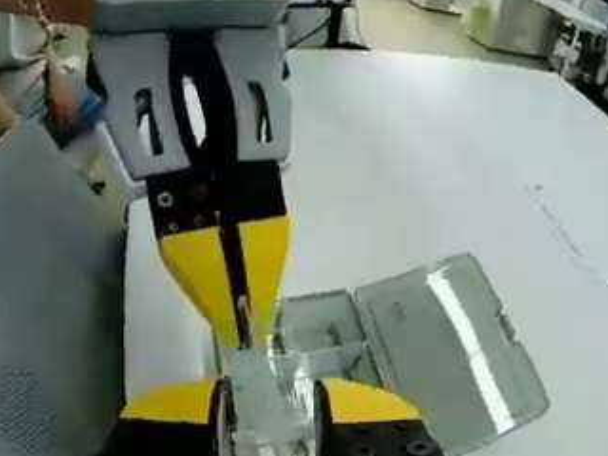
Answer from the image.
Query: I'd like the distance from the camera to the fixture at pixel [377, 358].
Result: 30.3 cm
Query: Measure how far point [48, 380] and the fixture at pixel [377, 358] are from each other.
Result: 25.9 cm
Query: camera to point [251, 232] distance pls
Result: 14.5 cm
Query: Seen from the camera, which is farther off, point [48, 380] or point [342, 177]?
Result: point [342, 177]
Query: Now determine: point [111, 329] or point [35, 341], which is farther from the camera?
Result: point [111, 329]
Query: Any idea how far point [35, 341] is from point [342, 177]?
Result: 40.3 cm
